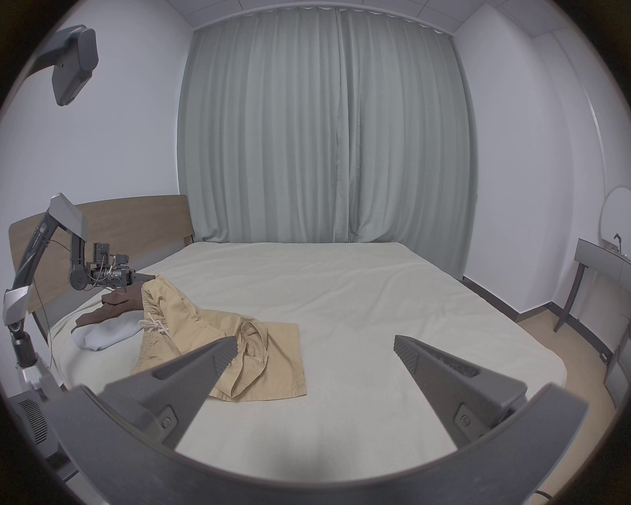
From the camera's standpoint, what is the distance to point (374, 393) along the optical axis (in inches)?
10.92

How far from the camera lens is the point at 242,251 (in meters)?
1.230

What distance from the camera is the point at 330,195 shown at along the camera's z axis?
1387 mm

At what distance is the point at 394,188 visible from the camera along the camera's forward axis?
50.41 inches

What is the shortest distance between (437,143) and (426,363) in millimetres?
1791

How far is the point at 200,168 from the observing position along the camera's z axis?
49.71 inches

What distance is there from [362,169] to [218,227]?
1382 mm

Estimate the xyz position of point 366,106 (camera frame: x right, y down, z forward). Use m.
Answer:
(0.422, -1.198, 1.087)

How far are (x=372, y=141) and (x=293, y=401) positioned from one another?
1590 mm

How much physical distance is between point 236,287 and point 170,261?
727 mm

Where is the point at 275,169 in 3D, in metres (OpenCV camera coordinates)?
(-0.320, -0.688, 1.295)

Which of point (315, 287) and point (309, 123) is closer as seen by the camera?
point (315, 287)

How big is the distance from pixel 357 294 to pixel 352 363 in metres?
0.330

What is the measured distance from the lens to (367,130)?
45.67 inches

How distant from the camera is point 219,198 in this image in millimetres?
1390

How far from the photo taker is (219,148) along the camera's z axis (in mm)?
1247

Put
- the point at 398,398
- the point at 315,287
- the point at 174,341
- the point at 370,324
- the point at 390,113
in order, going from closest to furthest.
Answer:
the point at 398,398
the point at 174,341
the point at 370,324
the point at 315,287
the point at 390,113

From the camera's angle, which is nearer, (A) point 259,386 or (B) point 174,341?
(A) point 259,386

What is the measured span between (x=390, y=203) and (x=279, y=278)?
43.08 inches

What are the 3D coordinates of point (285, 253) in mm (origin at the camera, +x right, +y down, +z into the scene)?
(-207, 1, 1189)

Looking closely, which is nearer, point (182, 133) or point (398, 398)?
point (398, 398)

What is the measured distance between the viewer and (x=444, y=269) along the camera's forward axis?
1457 millimetres

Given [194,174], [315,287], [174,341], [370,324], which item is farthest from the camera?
[194,174]
